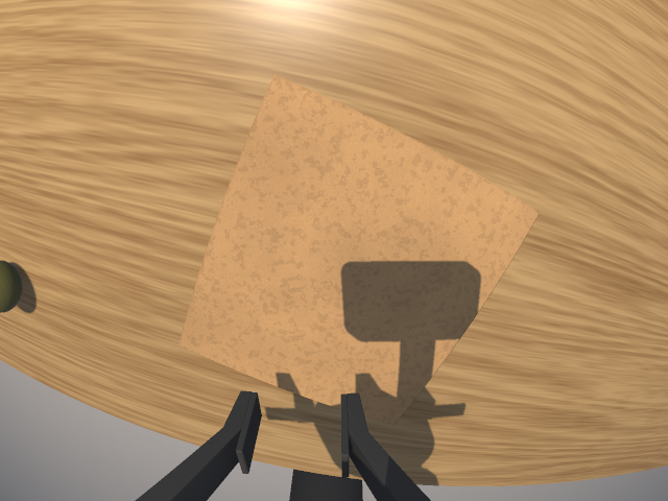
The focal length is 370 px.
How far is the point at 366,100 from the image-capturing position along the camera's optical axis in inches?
6.76

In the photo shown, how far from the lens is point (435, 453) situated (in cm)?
26.1

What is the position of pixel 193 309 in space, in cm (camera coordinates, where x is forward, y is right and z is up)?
(15.1, -6.1, -2.6)

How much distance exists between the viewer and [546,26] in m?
0.150

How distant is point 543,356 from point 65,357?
0.372 m

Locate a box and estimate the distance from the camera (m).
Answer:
[347, 256], 0.140 m

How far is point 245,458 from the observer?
9.8 centimetres

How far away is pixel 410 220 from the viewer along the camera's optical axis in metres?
0.134

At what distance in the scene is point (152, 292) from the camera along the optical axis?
0.215 m

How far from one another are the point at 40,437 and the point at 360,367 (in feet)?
6.921

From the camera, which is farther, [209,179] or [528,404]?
[528,404]

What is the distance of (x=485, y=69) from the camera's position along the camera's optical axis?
0.533 feet

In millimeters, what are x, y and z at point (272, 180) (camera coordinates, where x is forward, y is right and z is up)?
(130, -22, 25)

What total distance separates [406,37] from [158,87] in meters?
0.132

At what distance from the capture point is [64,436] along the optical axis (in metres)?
1.258

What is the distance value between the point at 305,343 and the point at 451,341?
6.4 cm

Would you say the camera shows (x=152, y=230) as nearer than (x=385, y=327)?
No

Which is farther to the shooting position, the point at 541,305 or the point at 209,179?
the point at 541,305
